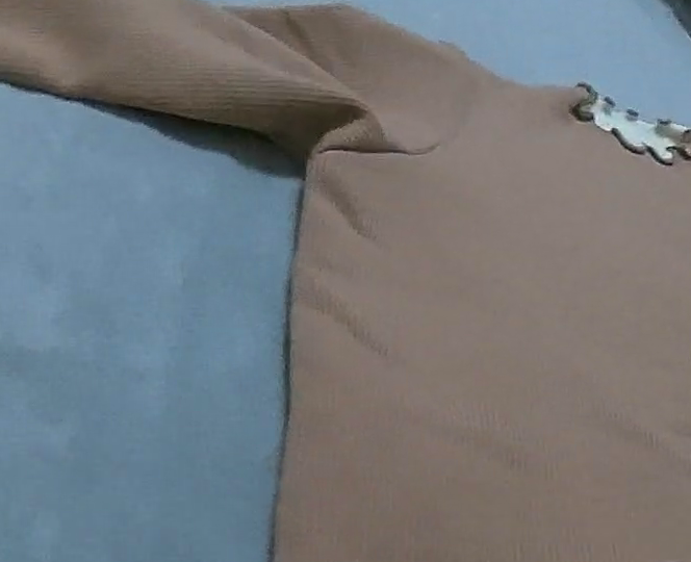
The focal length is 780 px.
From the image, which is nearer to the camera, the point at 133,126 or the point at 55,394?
the point at 55,394

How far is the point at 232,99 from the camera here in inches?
11.37

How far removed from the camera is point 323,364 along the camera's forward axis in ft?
0.729

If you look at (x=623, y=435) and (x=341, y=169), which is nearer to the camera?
(x=623, y=435)

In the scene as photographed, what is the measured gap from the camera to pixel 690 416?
0.263m

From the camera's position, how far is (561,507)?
0.688 feet

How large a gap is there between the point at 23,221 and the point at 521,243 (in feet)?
0.619

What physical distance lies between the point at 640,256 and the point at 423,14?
228 millimetres

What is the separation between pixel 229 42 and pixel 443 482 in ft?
0.644

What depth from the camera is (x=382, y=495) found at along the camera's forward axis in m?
0.196

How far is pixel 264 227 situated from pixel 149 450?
0.331 ft

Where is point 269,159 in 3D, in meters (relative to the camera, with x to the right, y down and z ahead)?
(-0.030, -0.047, 0.296)

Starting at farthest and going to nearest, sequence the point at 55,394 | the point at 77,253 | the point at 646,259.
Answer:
the point at 646,259 > the point at 77,253 > the point at 55,394

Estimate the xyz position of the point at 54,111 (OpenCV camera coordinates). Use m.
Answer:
(-0.109, -0.064, 0.269)

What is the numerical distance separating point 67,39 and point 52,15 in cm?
1.5

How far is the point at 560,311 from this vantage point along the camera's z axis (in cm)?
28.0

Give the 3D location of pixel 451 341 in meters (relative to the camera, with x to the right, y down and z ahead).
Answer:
(0.034, 0.020, 0.248)

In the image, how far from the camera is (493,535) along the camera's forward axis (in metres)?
0.196

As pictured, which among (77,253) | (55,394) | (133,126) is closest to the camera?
(55,394)

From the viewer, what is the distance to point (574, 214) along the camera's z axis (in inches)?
13.50

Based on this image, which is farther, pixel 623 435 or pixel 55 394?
pixel 623 435

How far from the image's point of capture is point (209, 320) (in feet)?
0.750

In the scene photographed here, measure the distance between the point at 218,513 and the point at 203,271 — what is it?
0.275 ft
